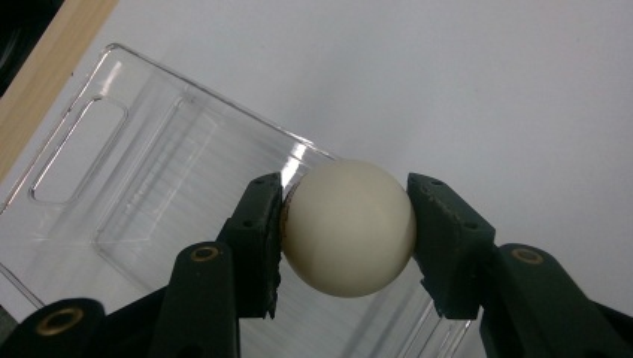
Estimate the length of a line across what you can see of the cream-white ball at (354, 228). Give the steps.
Physical size ≈ 3.8 cm
Edge pixels: (281, 228), (415, 228)
Apparent size = 415 - 281 = 134 px
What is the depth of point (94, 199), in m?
0.285
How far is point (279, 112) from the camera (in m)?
0.262
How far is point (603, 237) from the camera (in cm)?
20.0
